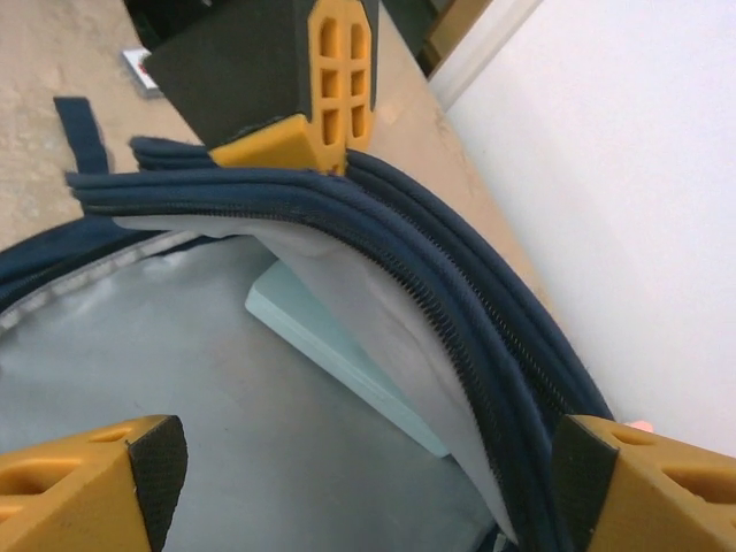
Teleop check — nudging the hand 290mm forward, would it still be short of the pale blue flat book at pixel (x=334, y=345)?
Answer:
No.
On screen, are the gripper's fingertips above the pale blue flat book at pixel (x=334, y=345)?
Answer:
No.
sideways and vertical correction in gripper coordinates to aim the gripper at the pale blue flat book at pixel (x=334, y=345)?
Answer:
Left by 26mm and down by 120mm.
